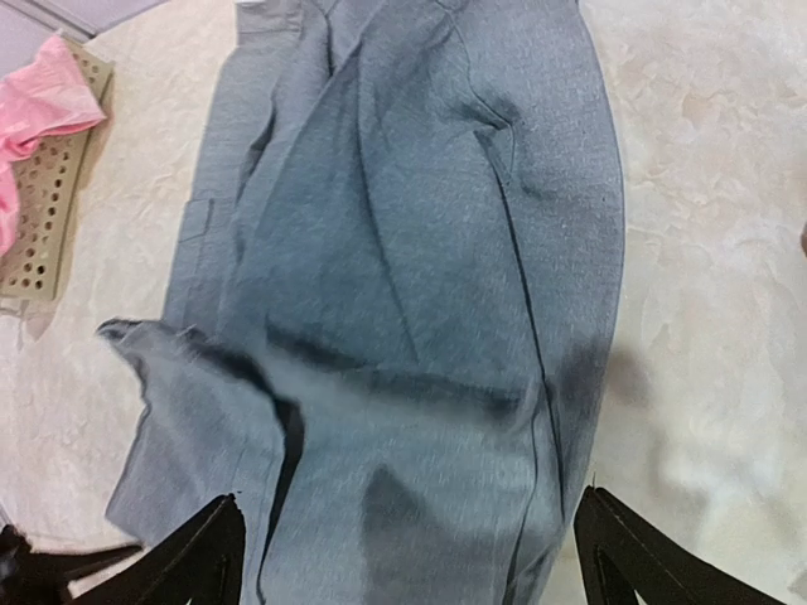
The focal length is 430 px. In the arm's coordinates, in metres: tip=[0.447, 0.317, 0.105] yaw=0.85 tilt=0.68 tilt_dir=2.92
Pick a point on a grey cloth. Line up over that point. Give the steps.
Grey cloth: at (387, 391)
Going straight down, the gripper lands at: (477, 459)
Offset right in the picture ≈ -0.036 m
Offset up in the picture ≈ 0.029 m
Picture right, in the arm's axes = (cos(yaw), sin(yaw)) = (cos(0.85), sin(0.85)) = (0.660, 0.751)
Picture up, in the arm's axes = (-sin(yaw), cos(yaw)) = (-0.751, 0.660)
Move = offset right × picture right + offset up × picture up = -0.036 × (0.660, 0.751) + 0.029 × (-0.751, 0.660) = (-0.046, -0.008) m
Target = tip + move = (0.447, 0.317) + (-0.046, -0.008) = (0.401, 0.309) m
Distance to move = √((-0.046)² + (-0.008)²) = 0.047 m
Already lined up (within 0.02 m)? 0.047 ≥ 0.02, so no
